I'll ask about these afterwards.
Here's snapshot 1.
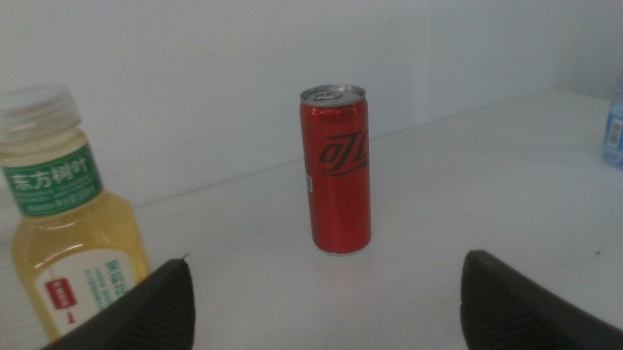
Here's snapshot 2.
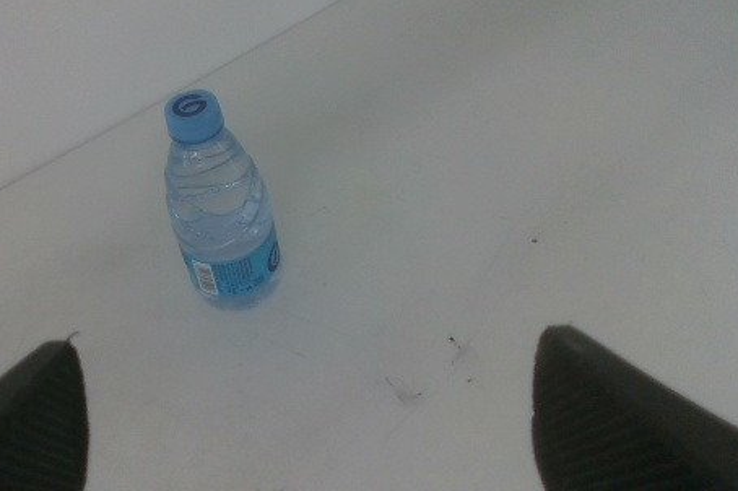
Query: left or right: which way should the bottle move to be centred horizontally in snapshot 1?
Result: Right
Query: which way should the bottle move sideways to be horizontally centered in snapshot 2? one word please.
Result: Right
